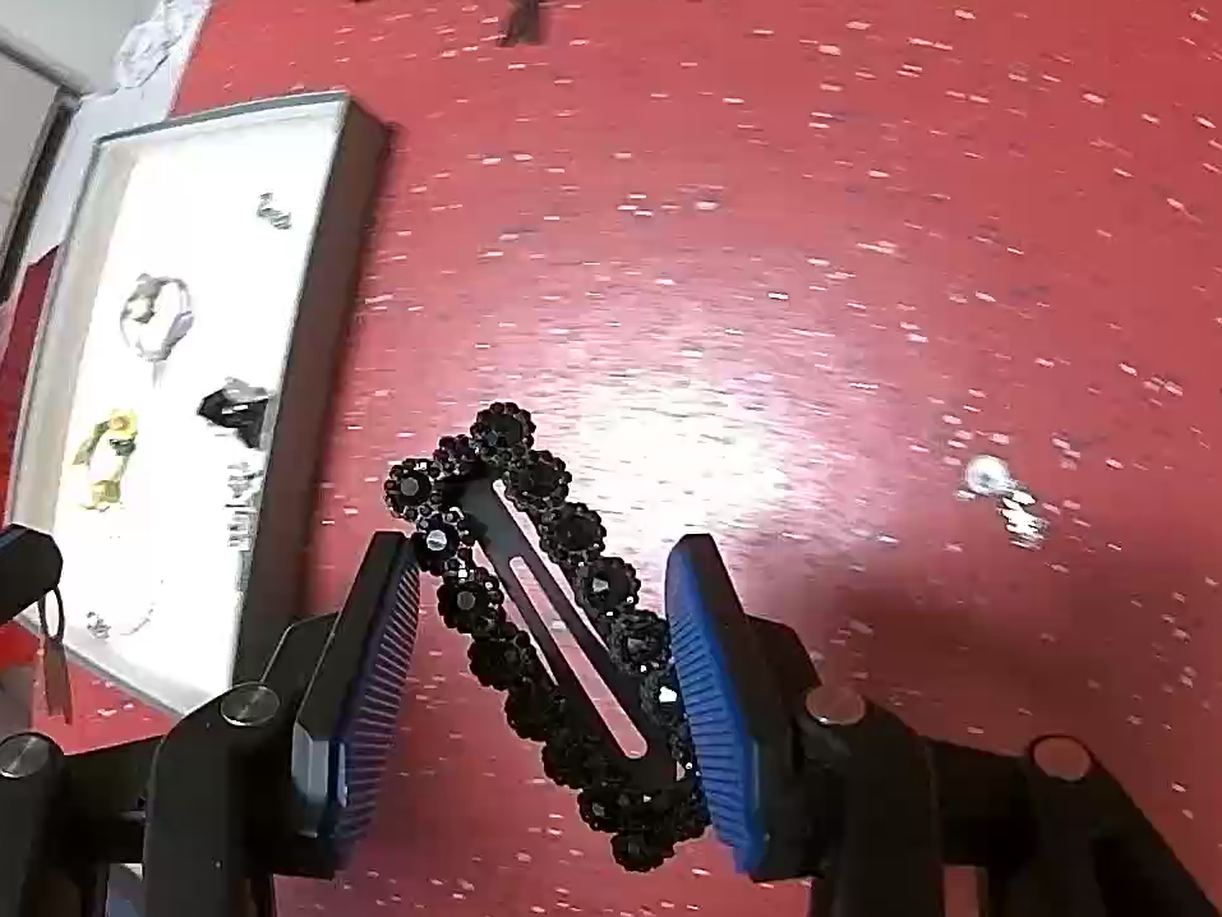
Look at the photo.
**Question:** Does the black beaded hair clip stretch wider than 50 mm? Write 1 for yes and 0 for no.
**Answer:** 0

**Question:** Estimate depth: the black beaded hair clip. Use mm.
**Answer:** 113 mm.

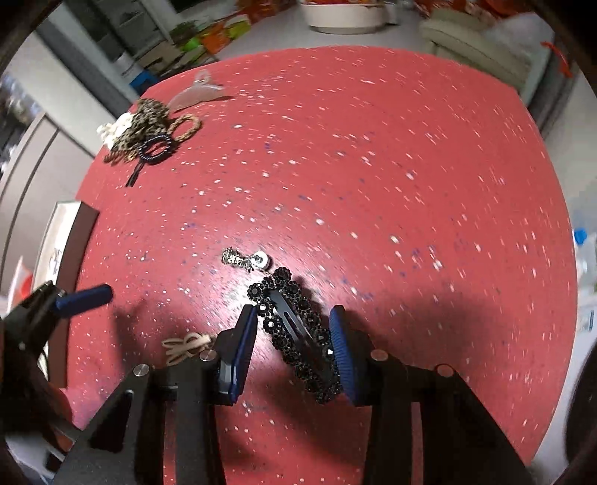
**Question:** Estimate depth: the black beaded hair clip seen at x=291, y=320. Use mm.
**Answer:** 121 mm.

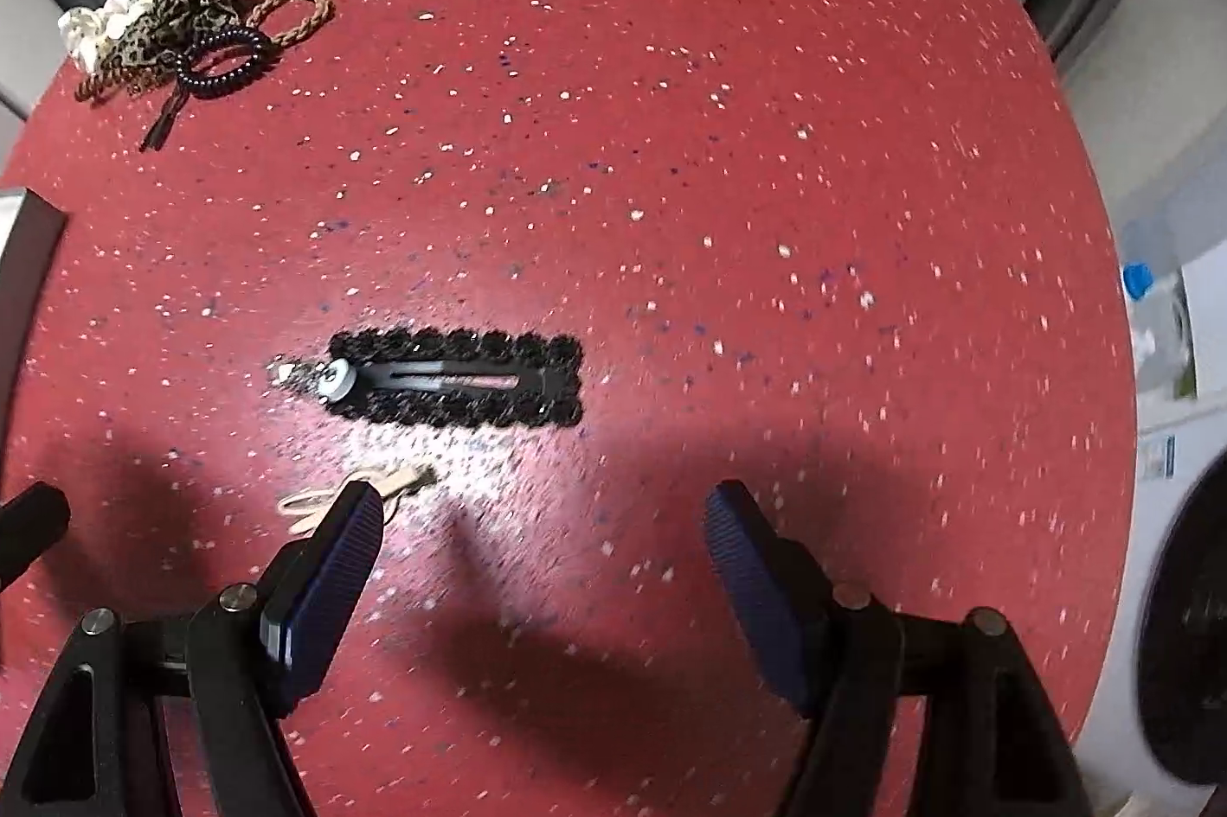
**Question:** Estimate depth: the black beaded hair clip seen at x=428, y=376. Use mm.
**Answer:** 158 mm.

